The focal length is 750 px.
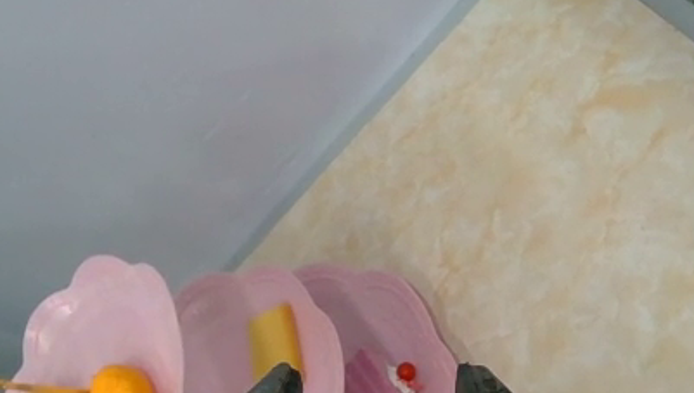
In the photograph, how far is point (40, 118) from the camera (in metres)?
0.575

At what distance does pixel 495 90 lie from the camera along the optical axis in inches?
22.60

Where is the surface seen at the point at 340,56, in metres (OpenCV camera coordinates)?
(-0.004, -0.116, 0.644)

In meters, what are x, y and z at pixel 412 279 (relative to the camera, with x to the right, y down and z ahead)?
(0.050, 0.063, 0.562)

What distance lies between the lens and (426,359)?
1.689 ft

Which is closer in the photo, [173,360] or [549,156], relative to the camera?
[173,360]

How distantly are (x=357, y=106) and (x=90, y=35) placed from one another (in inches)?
8.83

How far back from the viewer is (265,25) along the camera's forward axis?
0.600 meters

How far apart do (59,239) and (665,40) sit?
0.502m

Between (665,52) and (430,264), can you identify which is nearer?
(665,52)

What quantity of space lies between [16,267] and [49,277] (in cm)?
3.1

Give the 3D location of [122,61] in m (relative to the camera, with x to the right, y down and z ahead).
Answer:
(-0.163, -0.097, 0.571)

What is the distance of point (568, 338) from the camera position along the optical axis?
1.529 feet

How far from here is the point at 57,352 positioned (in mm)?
432

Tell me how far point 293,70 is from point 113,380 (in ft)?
1.075

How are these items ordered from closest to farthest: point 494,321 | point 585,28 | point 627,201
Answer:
point 627,201
point 494,321
point 585,28

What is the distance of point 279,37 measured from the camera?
61.0 centimetres

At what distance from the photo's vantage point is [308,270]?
615 millimetres

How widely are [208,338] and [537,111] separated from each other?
283 millimetres

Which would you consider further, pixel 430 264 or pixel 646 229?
pixel 430 264

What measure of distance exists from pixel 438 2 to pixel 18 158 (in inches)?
13.99

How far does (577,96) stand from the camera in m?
0.525

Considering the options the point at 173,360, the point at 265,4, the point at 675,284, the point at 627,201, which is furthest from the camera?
the point at 265,4
